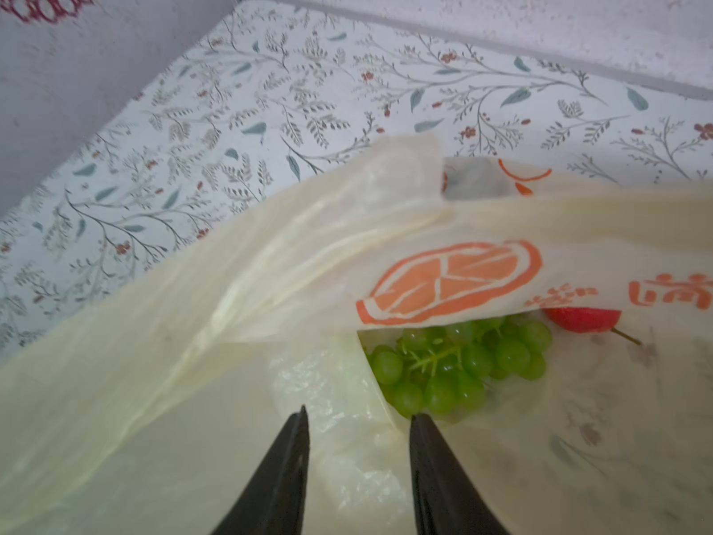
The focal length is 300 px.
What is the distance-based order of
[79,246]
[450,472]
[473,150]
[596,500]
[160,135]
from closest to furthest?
1. [450,472]
2. [596,500]
3. [473,150]
4. [79,246]
5. [160,135]

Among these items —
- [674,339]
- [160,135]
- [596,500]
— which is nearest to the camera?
[596,500]

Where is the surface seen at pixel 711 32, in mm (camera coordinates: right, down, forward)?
(316, -195, 259)

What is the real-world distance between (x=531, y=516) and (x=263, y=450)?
170mm

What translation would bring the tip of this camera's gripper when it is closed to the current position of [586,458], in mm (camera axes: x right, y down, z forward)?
(134, 55, 80)

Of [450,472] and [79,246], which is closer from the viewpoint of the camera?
[450,472]

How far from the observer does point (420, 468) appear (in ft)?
0.269

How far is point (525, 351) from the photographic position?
0.178 meters

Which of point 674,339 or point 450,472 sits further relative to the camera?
point 674,339

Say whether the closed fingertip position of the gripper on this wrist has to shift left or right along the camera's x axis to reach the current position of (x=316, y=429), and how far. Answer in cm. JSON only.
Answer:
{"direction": "left", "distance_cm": 2.8}

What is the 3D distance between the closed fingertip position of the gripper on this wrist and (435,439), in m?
0.026

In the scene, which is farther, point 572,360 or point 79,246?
point 79,246

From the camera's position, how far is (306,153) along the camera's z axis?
0.317 m

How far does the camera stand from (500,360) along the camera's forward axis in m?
0.181

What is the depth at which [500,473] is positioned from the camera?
0.181 m

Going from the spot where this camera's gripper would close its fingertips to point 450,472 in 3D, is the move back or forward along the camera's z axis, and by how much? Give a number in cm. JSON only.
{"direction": "back", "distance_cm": 2.7}

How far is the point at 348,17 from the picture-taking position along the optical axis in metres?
0.409

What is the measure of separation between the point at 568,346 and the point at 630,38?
0.307 meters

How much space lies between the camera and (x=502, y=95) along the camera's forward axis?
29.9 cm

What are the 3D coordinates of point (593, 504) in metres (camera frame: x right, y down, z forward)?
(0.133, 0.123, 0.168)

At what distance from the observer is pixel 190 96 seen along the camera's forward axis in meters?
0.397

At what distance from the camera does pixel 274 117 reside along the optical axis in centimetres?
34.9

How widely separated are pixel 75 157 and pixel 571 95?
58.3cm

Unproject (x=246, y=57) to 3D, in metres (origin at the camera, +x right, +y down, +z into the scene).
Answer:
(-0.152, -0.271, 0.410)

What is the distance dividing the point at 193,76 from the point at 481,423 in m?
0.511

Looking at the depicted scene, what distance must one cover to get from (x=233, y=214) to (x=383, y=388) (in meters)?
0.215

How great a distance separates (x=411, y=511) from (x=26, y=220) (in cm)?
49.7
